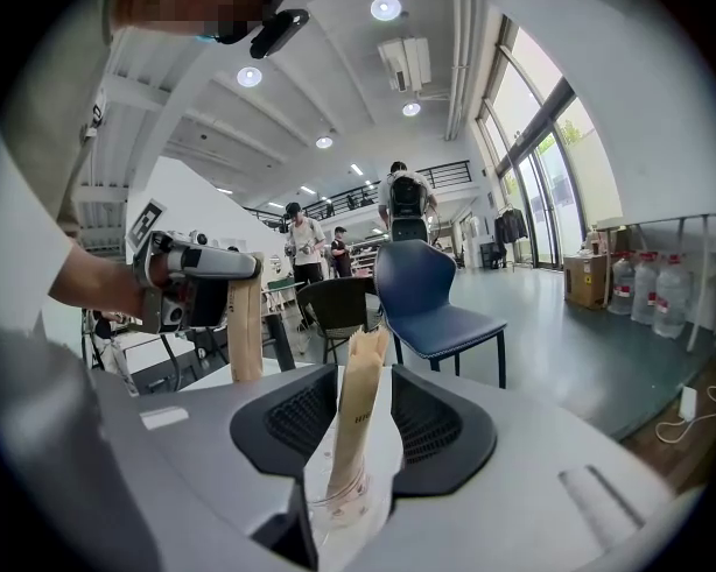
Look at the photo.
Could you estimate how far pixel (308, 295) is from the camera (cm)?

85.1 centimetres

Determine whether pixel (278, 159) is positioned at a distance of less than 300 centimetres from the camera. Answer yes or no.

no

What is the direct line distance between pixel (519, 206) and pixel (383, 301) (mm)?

4402 millimetres

